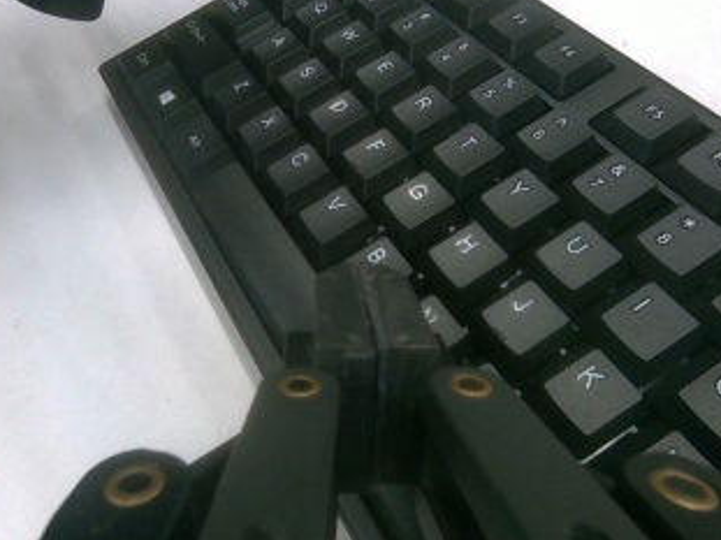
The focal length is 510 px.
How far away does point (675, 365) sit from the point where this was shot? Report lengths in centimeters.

10.6 centimeters

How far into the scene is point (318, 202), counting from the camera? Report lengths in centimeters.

13.1 centimeters

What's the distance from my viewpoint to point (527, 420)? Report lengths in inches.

2.5 inches

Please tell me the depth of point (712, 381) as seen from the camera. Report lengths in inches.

4.0 inches

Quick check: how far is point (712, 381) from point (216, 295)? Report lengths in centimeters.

11.7 centimeters

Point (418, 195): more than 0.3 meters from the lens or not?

No

